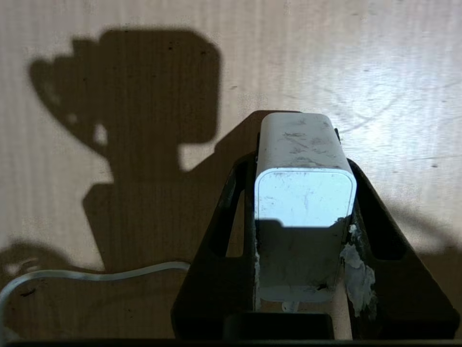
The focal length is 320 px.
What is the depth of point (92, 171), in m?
0.14
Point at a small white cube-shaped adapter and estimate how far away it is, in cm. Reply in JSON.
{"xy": [305, 181], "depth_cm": 9.1}
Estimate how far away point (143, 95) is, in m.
0.13
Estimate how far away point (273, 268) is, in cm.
10.6
